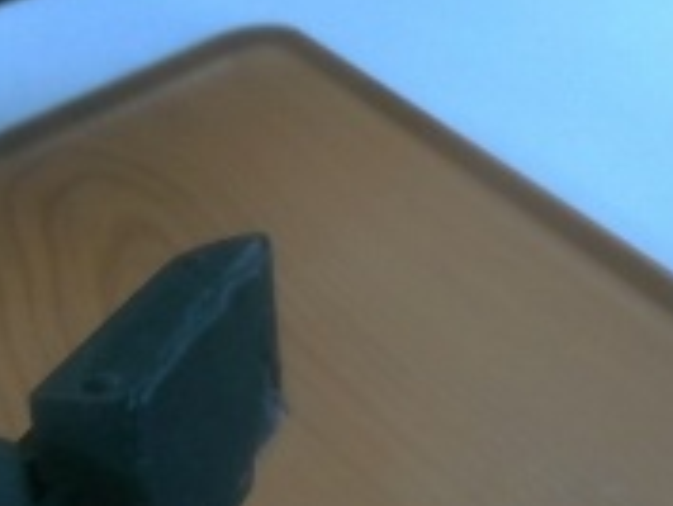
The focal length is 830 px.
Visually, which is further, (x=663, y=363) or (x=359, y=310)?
(x=359, y=310)

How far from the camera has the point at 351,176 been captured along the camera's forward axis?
0.335m

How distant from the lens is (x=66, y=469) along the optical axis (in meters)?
0.071

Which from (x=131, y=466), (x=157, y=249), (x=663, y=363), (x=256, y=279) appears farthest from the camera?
(x=157, y=249)

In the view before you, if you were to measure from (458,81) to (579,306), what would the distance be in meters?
0.152

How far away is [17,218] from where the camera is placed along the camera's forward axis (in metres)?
0.364

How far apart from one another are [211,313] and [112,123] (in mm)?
337

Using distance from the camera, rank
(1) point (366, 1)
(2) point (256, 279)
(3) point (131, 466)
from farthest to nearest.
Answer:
1. (1) point (366, 1)
2. (2) point (256, 279)
3. (3) point (131, 466)

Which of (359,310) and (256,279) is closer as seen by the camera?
(256,279)

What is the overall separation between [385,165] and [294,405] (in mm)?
116

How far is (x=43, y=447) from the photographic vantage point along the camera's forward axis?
7.1cm

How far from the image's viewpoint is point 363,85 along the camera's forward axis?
37.1 centimetres

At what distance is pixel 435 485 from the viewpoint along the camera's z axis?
226mm

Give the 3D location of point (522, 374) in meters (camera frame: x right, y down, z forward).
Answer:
(0.056, 0.037, 0.245)

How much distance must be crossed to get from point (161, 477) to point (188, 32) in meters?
0.418

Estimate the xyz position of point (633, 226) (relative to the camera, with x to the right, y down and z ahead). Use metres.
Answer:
(0.106, -0.009, 0.282)

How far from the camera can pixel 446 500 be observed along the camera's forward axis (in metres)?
0.222

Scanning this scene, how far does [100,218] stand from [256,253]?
269mm

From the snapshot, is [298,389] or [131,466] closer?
[131,466]

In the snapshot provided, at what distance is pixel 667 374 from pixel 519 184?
9.4 cm

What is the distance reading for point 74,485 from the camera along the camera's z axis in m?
0.071

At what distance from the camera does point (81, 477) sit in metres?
0.071

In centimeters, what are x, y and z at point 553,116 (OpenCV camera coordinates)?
(9.2, -5.8, 34.0)
